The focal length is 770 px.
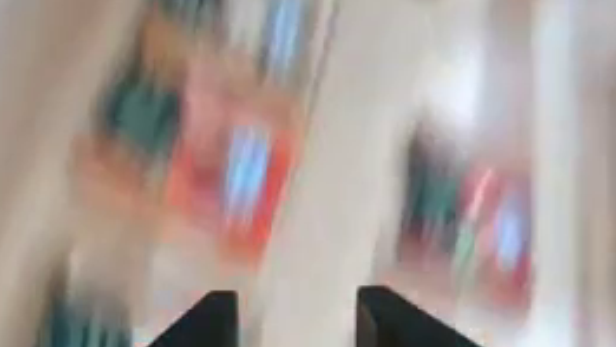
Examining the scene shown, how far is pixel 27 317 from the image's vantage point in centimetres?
21.5

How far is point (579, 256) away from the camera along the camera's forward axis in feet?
1.285

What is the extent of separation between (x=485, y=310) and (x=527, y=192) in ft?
0.248

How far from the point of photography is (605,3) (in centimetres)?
51.0

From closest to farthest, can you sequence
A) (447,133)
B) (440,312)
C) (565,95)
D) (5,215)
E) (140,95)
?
(5,215) → (140,95) → (440,312) → (447,133) → (565,95)

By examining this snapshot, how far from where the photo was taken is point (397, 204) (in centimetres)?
32.7

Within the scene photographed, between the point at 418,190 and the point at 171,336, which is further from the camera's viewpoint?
the point at 418,190

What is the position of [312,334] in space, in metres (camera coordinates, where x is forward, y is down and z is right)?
(0.276, 0.058, 0.001)

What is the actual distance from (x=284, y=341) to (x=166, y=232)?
0.057 m

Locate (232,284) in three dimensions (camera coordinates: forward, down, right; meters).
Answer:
(0.263, 0.039, -0.027)

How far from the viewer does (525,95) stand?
1.366ft

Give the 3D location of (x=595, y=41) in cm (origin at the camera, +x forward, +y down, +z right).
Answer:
(48.5, -8.0, 17.4)

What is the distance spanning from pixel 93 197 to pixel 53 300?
38 mm

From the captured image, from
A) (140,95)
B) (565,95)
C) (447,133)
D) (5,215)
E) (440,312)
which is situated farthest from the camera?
(565,95)

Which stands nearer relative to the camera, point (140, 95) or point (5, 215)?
point (5, 215)

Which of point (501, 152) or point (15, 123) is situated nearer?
point (15, 123)

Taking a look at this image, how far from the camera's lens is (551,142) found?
0.414 metres

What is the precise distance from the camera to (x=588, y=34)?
481mm

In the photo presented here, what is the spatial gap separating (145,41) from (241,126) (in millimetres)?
47

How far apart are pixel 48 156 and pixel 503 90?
25.0cm

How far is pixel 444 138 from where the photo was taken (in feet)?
1.187

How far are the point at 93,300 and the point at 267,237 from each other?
7.4cm

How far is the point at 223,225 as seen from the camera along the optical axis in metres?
0.265
